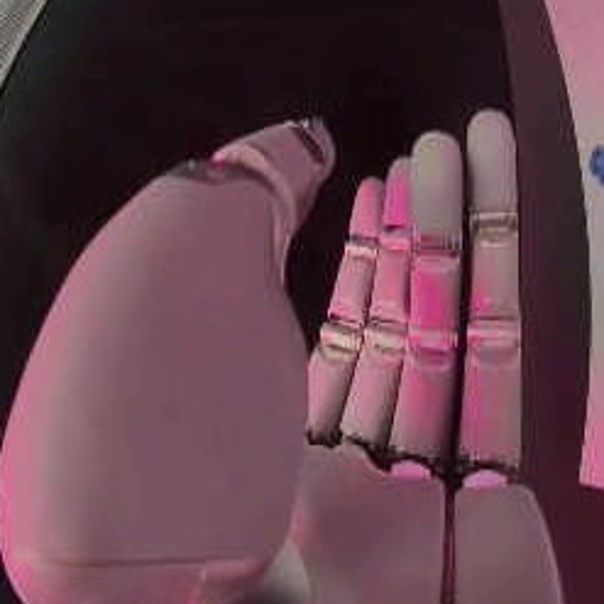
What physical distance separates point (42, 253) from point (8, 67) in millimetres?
795

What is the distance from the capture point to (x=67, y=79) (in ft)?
2.55

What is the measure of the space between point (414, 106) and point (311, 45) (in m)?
0.26

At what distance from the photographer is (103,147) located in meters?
0.73

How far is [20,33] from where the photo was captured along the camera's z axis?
2.770 ft

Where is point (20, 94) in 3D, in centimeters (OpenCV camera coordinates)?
(-99.8, -56.9, 81.7)

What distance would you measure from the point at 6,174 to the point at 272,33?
3.082ft

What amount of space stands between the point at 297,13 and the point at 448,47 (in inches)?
14.20

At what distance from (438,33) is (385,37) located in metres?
0.12

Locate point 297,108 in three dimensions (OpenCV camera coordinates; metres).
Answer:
(-0.006, -0.324, 0.652)

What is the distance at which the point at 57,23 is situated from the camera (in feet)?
2.69

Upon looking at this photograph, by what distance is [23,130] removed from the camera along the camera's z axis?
2.601 ft

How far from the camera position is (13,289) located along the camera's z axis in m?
0.74

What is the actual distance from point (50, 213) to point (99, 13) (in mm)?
567

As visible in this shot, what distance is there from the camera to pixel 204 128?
685mm

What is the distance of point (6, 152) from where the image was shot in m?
0.80

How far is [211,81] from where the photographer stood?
27.28 inches

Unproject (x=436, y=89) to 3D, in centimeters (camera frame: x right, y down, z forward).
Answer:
(28.7, -34.3, 60.6)
